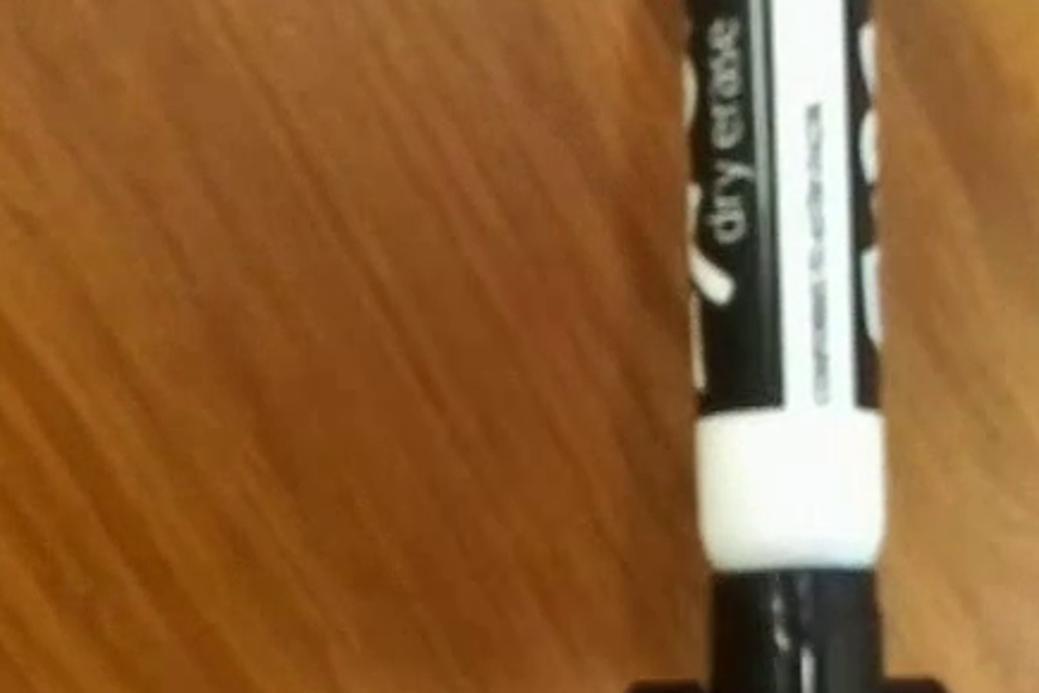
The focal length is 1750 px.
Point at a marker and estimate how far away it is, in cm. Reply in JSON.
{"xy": [779, 58], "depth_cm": 16.2}
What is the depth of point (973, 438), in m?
0.20
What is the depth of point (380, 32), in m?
0.19
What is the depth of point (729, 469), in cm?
16.6
